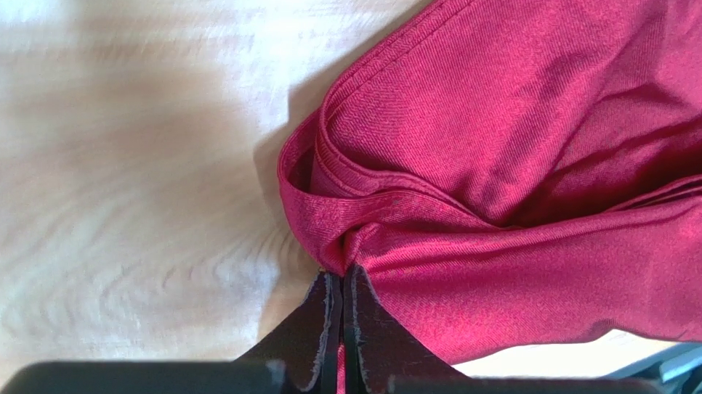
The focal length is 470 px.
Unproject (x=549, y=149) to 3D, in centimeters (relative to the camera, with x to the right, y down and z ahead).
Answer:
(6.5, -1.6, 15.7)

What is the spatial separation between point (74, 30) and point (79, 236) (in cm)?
4.8

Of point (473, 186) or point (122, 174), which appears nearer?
point (122, 174)

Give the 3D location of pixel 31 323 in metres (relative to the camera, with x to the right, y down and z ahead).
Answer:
(-0.082, 0.032, 0.118)

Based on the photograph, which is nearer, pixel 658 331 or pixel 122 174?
pixel 122 174

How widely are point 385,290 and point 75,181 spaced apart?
101 millimetres

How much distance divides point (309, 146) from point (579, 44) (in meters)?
0.086

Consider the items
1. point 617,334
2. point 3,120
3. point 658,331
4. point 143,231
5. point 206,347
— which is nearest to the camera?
point 3,120

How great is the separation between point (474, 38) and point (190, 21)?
72 mm

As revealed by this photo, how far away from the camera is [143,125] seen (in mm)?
104

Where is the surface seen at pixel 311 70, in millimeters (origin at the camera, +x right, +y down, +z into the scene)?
(-10, -30, 114)

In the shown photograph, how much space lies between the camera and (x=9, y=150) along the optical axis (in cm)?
9.5

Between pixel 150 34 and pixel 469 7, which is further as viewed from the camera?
pixel 469 7

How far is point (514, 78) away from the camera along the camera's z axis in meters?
0.139

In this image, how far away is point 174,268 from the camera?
127mm

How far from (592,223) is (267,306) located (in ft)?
0.413

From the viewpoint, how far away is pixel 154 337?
0.137 metres

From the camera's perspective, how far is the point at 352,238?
0.141 meters

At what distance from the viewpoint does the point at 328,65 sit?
0.115 meters

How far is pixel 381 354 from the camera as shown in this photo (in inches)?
3.07

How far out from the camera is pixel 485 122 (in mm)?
144

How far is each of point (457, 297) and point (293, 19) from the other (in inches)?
4.54

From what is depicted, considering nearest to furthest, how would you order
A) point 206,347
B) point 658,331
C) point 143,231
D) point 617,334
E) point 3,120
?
point 3,120 < point 143,231 < point 206,347 < point 658,331 < point 617,334
